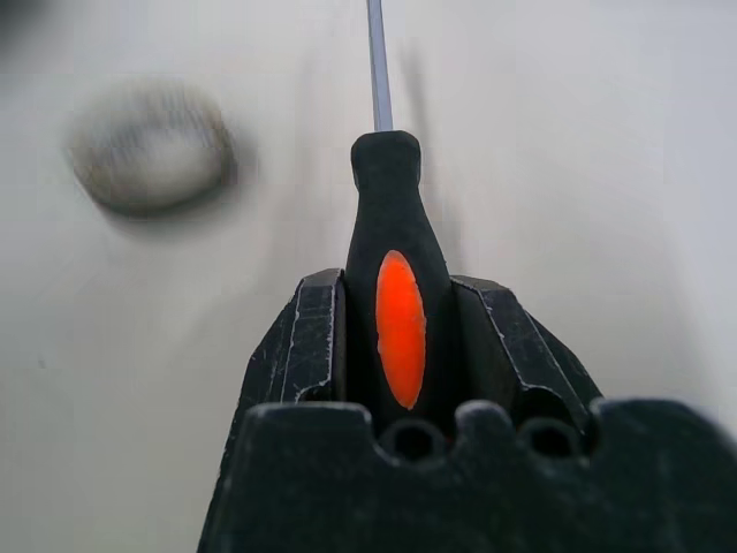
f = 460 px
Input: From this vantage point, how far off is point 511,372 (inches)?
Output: 2.6
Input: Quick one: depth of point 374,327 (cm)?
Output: 8.3
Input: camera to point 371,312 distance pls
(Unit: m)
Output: 0.085
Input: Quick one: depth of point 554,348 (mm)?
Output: 69
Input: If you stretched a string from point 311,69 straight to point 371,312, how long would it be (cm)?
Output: 11.7
